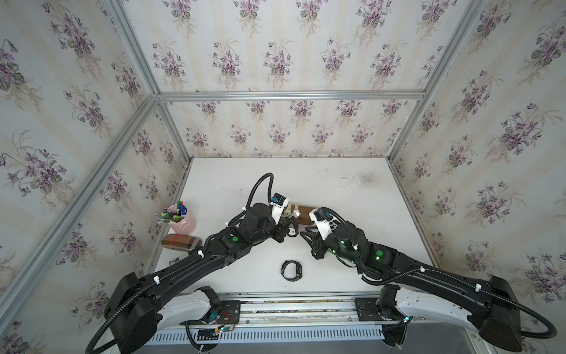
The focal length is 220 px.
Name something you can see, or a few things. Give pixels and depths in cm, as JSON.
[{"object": "aluminium mounting rail", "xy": [257, 310], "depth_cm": 75.6}, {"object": "slotted white cable duct", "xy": [373, 331], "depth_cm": 71.2}, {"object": "pink pen cup", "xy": [182, 222], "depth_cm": 84.7}, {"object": "black round bracelet watch", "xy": [299, 268], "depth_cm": 79.8}, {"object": "brown plaid case", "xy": [177, 242], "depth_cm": 87.1}]
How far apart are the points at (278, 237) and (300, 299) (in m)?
0.28
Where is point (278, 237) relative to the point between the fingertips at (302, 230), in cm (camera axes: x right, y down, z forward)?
-7.9, 0.8, -5.4
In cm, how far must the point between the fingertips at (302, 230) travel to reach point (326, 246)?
11.5
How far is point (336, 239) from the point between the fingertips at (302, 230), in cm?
13.5
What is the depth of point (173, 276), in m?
0.44
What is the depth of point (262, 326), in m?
0.72
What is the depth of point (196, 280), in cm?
49.0
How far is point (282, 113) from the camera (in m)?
1.06
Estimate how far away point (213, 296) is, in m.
0.66
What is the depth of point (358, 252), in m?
0.56
